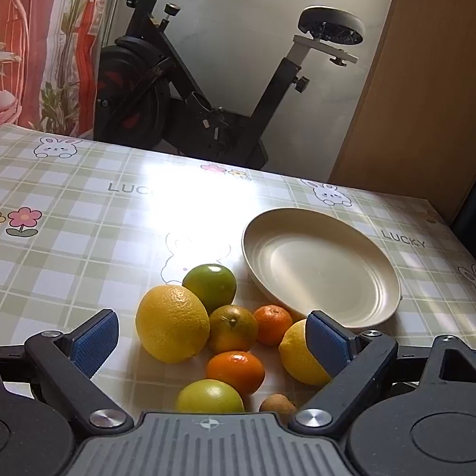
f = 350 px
width (the bigger lemon at (171, 320)) (inches) = 2.1
range the bigger lemon at (171, 320) to the plate at (306, 259) (inches) = 8.5
the green fruit at (208, 394) depth (from camera) (inches) = 8.1
